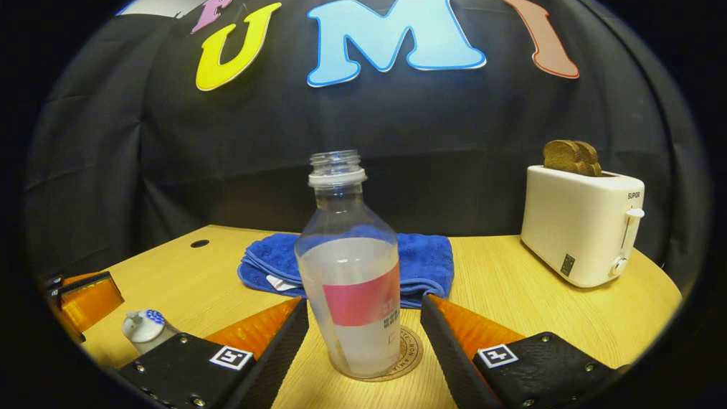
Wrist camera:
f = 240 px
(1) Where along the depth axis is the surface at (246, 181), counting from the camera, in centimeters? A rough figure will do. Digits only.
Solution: 45
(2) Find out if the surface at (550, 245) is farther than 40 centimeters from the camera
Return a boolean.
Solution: false
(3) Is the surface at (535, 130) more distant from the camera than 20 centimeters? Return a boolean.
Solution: true
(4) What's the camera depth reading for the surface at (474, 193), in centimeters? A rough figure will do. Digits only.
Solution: 33
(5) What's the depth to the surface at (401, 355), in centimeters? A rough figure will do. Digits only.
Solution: 14
